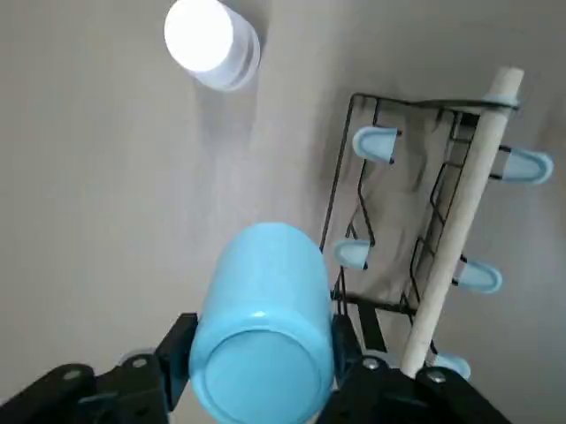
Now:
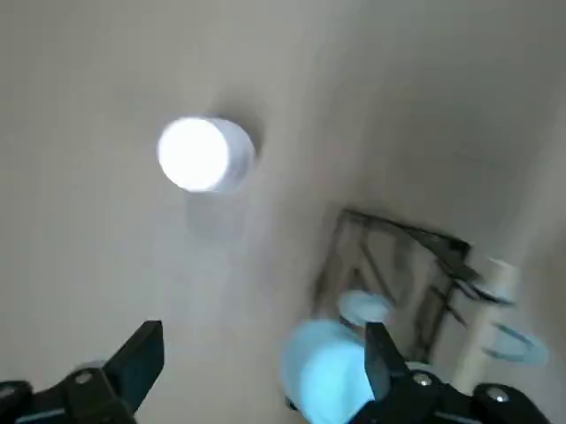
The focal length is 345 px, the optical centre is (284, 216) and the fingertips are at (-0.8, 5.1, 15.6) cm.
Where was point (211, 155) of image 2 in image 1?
[216, 30]
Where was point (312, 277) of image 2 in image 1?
[324, 165]
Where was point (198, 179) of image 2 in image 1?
[205, 60]
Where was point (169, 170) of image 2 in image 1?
[176, 51]
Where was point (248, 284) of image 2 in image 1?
[262, 178]
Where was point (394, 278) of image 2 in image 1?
[407, 161]
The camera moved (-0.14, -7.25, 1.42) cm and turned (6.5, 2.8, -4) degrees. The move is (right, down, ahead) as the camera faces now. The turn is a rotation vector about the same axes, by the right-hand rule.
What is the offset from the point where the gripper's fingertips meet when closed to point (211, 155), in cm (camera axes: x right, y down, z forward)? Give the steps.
Match in image 1: (216, 30)
Lens distortion: small
Without the rotation = (216, 30) rotated by (-6.5, -2.8, 4) degrees = (214, 72)
Disparity in y = 72 - 155 = -83 px
Pixels from centre = 72 - 216 = -144 px
Depth = (focal length * move down - pixels from centre * move ahead) / disparity = (345 * (-7.25) - (-144) * 1.42) / (-83) = (-2501.25 - (-204.48)) / (-83) = -2296.77 / (-83) = 27.7 cm
Right of the camera = (x - centre x) * depth / focal length = (211 - 284) * 27.7 / 345 = -5.9 cm
Down from the camera = (y - centre y) * depth / focal length = (155 - 216) * 27.7 / 345 = -4.9 cm
From the fingertips = (right, down, depth) - fingertips = (-5.9, -4.9, 27.7) - (-0.8, 5.1, 15.6) = (-5.1, -10.0, 12.1) cm
If I closed now, would that point be between the fingertips? no
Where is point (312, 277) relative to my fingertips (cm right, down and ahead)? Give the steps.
Match in image 1: (324, 165)
Lens distortion: small
Without the rotation = (324, 165) rotated by (-6.5, -2.8, 4) degrees = (309, 207)
Disparity in y = 207 - 277 = -70 px
Pixels from centre = 207 - 216 = -9 px
Depth = (focal length * move down - pixels from centre * move ahead) / disparity = (345 * (-7.25) - (-9) * 1.42) / (-70) = (-2501.25 - (-12.78)) / (-70) = -2488.47 / (-70) = 35.5 cm
Right of the camera = (x - centre x) * depth / focal length = (312 - 284) * 35.5 / 345 = 2.9 cm
Down from the camera = (y - centre y) * depth / focal length = (277 - 216) * 35.5 / 345 = 6.3 cm
From the fingertips = (right, down, depth) - fingertips = (2.9, 6.3, 35.5) - (-0.8, 5.1, 15.6) = (3.7, 1.2, 19.9) cm
If I closed now, would that point be between the fingertips? no
